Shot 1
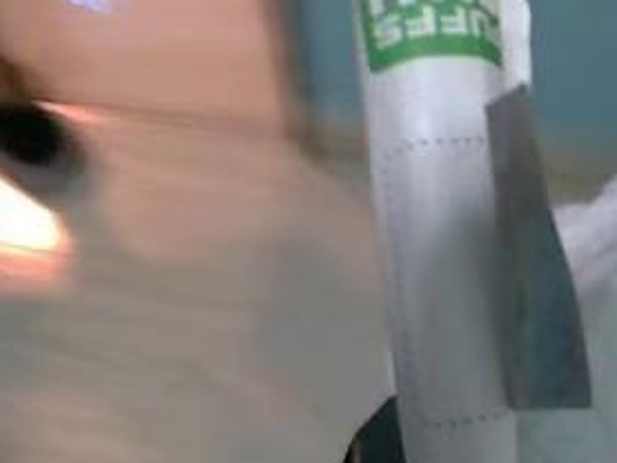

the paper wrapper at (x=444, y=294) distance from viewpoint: 2.6 in.
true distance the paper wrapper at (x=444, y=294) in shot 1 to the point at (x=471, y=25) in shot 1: 0.8 in.
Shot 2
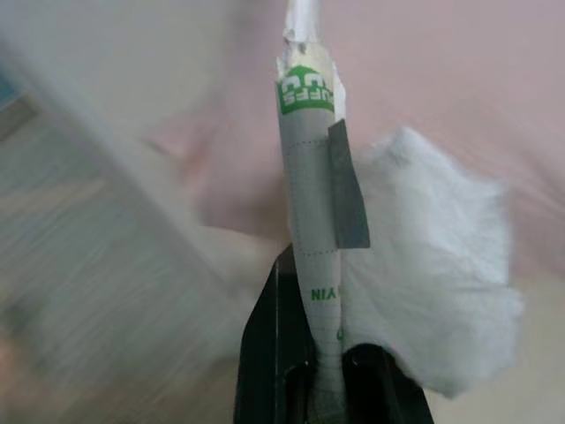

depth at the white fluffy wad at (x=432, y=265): 2.6 in.
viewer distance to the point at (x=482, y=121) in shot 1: 2.7 in.
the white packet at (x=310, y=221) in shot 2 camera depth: 2.6 in.
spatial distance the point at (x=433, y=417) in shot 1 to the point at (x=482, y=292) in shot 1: 0.4 in.
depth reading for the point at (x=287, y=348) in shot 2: 2.5 in.
